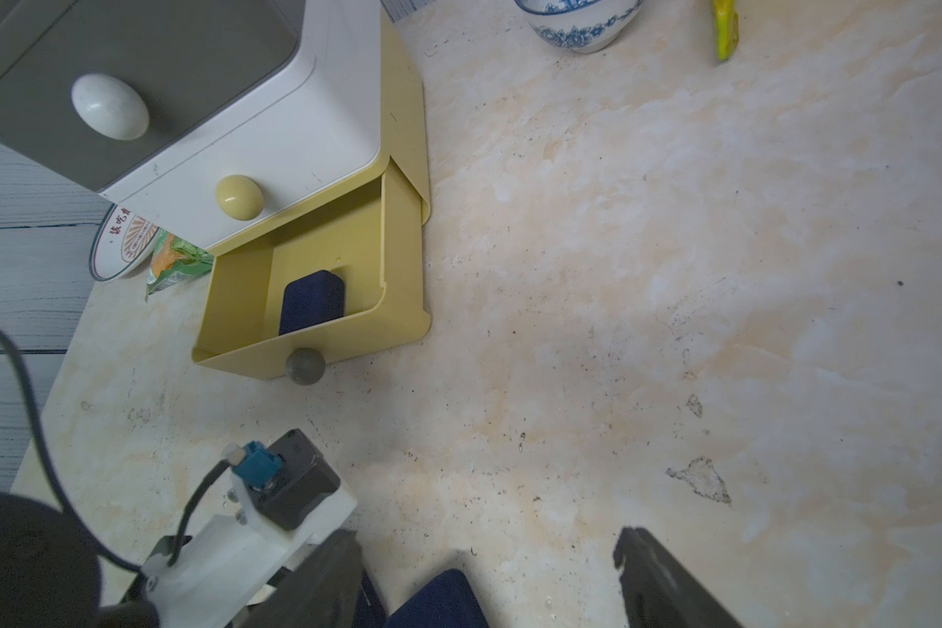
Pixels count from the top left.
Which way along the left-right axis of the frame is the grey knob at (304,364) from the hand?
Left.
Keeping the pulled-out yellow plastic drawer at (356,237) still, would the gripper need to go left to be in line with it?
Yes.
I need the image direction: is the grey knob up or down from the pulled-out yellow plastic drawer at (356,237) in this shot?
Down.
